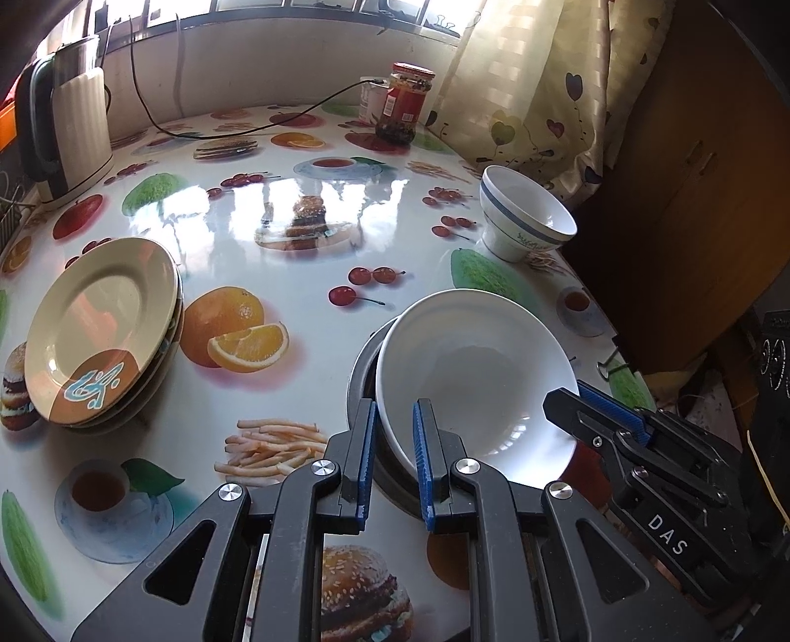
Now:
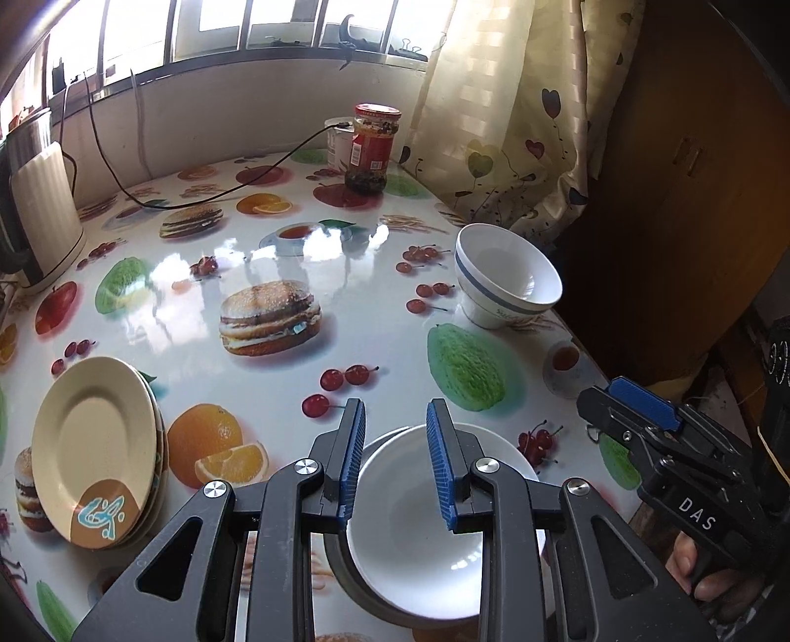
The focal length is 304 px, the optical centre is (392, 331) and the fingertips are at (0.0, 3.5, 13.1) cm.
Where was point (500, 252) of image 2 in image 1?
[523, 190]
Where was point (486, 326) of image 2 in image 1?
[505, 258]
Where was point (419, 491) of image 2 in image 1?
[453, 359]
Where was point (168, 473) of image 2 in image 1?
[178, 348]
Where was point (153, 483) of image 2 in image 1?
[161, 348]
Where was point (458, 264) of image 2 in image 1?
[485, 192]
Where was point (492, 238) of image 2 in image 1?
[515, 180]
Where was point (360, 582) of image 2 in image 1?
[384, 463]
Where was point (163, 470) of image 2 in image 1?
[174, 340]
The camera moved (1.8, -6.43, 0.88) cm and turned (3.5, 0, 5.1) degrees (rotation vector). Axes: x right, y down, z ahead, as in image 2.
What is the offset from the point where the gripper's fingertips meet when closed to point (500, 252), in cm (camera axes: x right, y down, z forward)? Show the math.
In image 1: (523, 190)
Lens distortion: too large to triangulate
Estimated depth ≈ 29.3 cm
Right of the camera ≈ 11.2 cm
Down from the camera ≈ -8.2 cm
From the fingertips = (right, down, depth) − fingertips = (11.2, -8.2, 29.3) − (0.0, 3.5, 13.1) = (11.2, -11.7, 16.2) cm
Between the fingers? no
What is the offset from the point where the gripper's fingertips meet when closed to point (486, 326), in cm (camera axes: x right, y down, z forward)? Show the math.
In image 1: (505, 258)
Lens distortion: too large to triangulate
Estimated depth ≈ 29.7 cm
Right of the camera ≈ 9.5 cm
Down from the camera ≈ -0.5 cm
From the fingertips = (right, down, depth) − fingertips = (9.5, -0.5, 29.7) − (0.0, 3.5, 13.1) = (9.5, -4.0, 16.6) cm
Between the fingers? no
